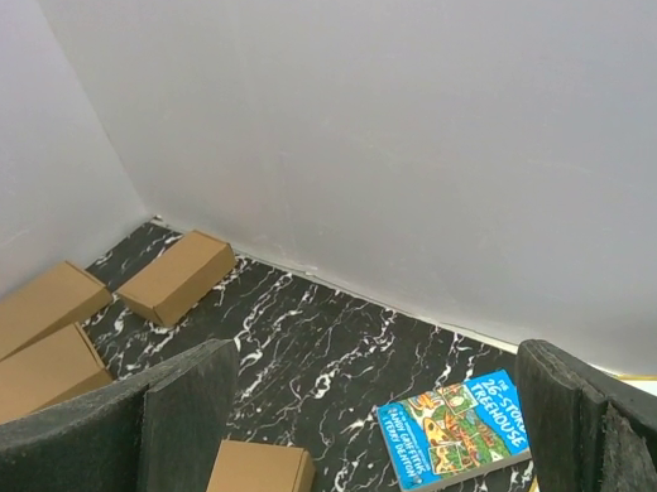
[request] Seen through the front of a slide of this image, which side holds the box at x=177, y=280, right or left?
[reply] Left.
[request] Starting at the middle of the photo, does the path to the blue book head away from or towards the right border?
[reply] Towards.
